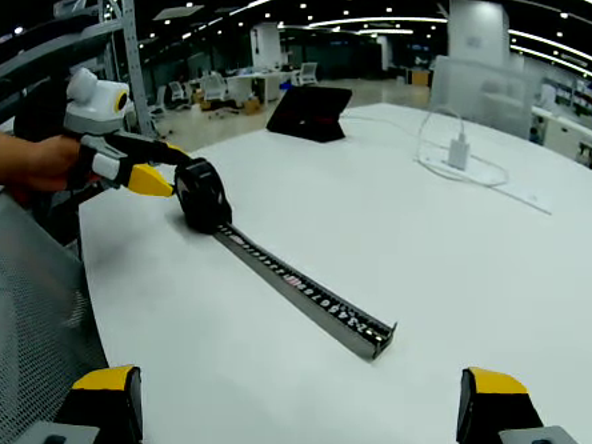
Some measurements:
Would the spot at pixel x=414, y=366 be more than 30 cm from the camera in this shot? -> no
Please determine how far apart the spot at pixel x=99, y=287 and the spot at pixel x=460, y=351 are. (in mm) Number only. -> 386
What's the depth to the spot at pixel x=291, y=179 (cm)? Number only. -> 46.0
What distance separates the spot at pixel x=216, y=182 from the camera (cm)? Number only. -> 34.2
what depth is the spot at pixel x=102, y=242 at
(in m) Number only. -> 0.367
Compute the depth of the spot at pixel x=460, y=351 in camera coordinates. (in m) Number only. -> 0.176
